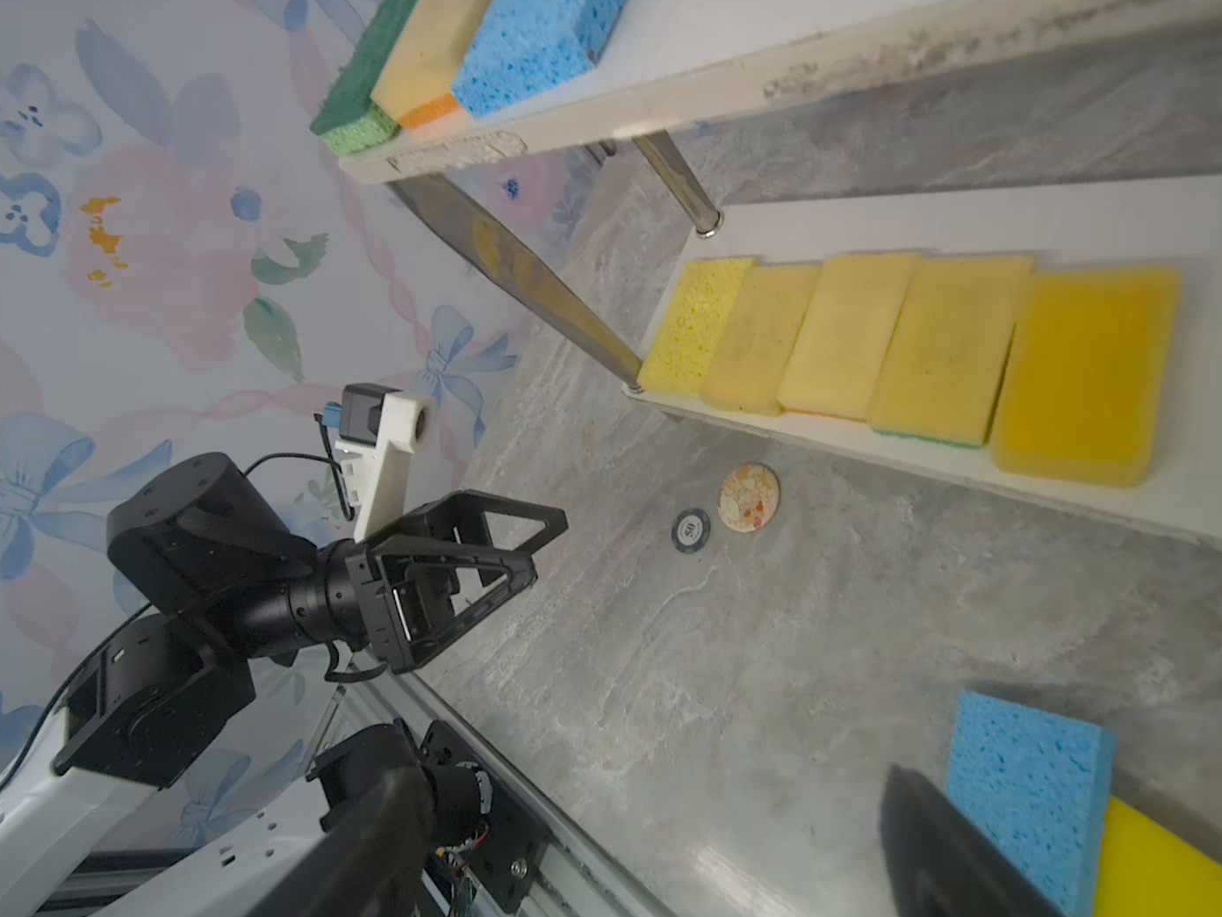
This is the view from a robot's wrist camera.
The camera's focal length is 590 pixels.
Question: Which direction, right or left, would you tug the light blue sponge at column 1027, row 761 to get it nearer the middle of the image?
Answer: left

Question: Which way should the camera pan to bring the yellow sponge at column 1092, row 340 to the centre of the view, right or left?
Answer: right

